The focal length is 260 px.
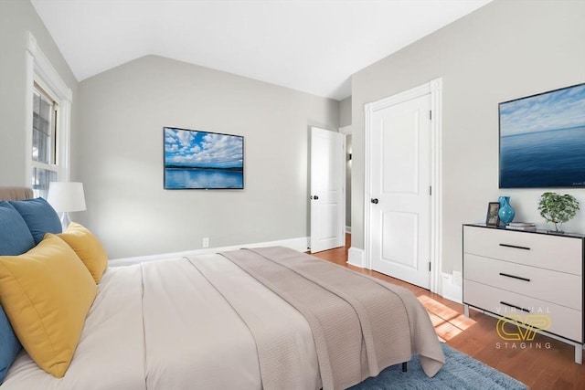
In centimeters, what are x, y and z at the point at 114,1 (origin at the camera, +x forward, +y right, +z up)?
(209, -142, 155)

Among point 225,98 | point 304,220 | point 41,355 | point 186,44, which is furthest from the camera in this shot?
point 304,220

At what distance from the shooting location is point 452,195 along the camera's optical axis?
8.55 feet

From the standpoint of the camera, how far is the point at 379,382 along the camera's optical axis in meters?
1.44

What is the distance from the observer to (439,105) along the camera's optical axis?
271 centimetres

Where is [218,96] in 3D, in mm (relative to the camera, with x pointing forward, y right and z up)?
(3738, -1055, 1415)

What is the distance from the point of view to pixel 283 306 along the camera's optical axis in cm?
122

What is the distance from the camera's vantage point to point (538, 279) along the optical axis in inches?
69.8

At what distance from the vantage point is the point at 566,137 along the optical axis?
6.27 ft

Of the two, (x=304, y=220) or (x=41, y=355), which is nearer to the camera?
(x=41, y=355)

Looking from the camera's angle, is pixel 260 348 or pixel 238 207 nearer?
pixel 260 348

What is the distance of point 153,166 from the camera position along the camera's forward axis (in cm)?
332

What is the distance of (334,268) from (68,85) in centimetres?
308

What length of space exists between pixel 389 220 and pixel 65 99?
3752mm

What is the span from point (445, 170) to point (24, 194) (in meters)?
3.37

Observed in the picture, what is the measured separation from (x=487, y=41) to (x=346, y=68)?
1.65 metres

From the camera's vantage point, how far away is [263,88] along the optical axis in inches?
161

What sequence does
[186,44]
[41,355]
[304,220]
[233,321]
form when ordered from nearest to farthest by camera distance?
[41,355] < [233,321] < [186,44] < [304,220]

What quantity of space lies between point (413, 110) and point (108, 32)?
3.19 metres

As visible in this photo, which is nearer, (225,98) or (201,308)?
(201,308)

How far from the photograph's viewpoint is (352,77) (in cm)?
377

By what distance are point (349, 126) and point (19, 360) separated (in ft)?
15.4

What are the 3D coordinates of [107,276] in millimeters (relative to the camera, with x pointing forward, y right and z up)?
(1636, -1161, -510)
